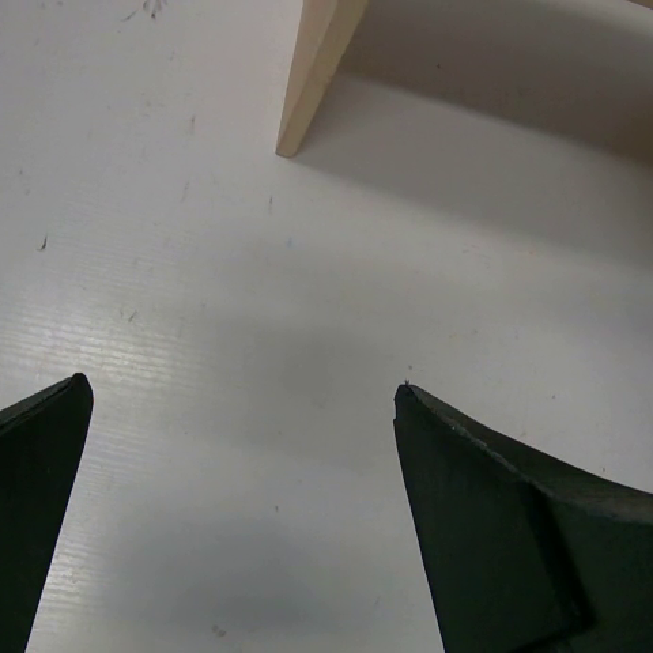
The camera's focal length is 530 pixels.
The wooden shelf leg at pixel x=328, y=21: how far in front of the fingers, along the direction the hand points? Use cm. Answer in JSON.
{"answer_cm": 23}
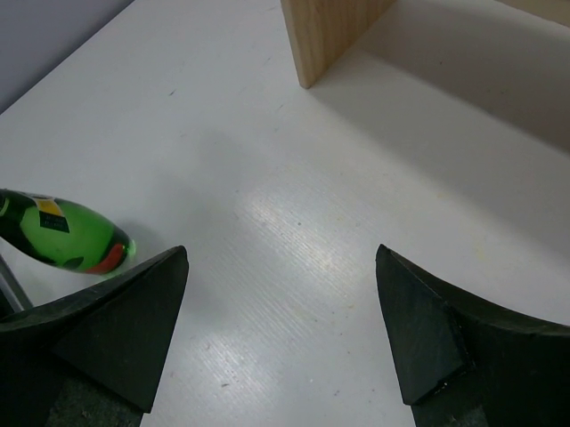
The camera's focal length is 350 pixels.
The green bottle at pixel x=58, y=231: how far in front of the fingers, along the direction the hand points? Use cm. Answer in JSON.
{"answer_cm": 11}
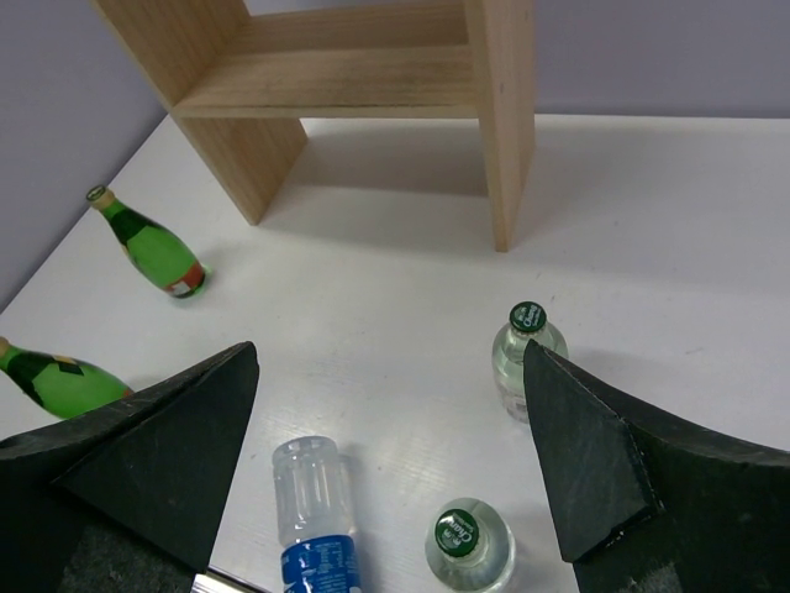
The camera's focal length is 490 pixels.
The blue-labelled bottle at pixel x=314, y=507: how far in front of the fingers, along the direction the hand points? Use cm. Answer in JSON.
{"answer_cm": 5}
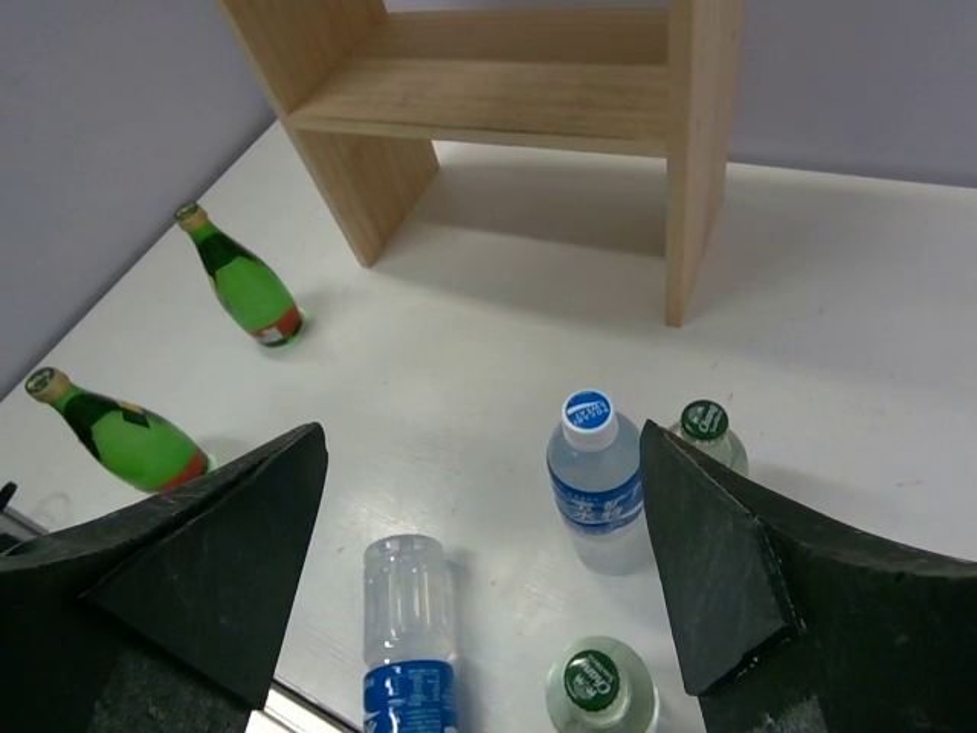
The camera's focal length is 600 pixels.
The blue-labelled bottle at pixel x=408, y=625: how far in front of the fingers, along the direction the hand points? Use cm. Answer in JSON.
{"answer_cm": 5}
